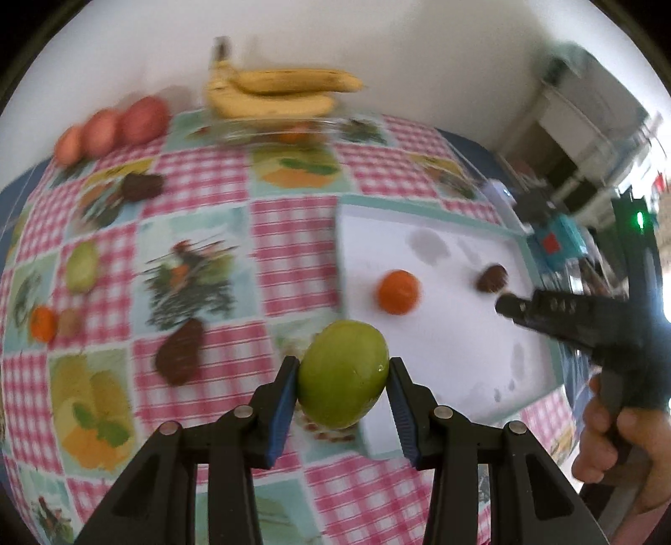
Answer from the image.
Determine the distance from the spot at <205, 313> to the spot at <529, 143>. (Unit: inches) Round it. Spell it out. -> Thirty-two inches
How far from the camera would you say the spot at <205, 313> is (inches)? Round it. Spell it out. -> Eight inches
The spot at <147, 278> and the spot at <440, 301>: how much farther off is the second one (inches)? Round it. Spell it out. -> Three inches
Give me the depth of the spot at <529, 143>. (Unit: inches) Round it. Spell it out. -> Nineteen inches
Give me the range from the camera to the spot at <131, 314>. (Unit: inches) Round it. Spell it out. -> Seven inches
